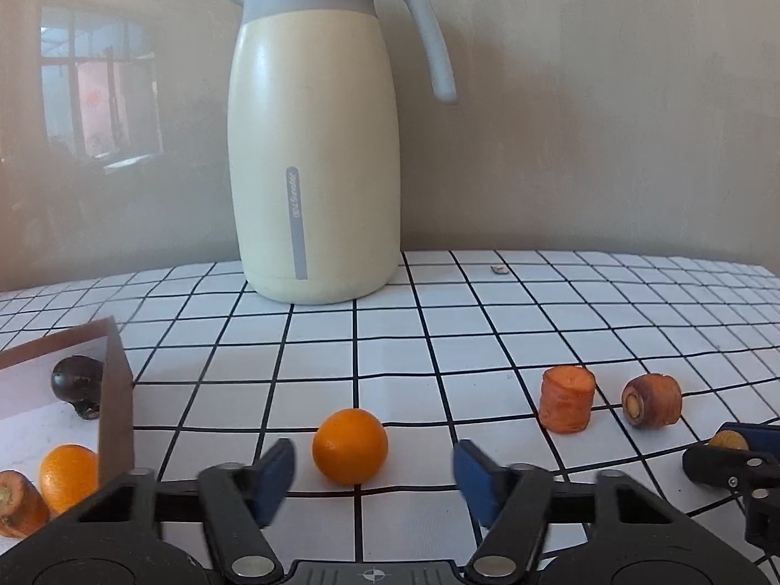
How far is the cream thermos jug from where the picture was taken? -> I'd estimate 0.228 metres.
Does the small orange @ (351, 439) measure wider than 0.073 metres across? (Y/N) -> N.
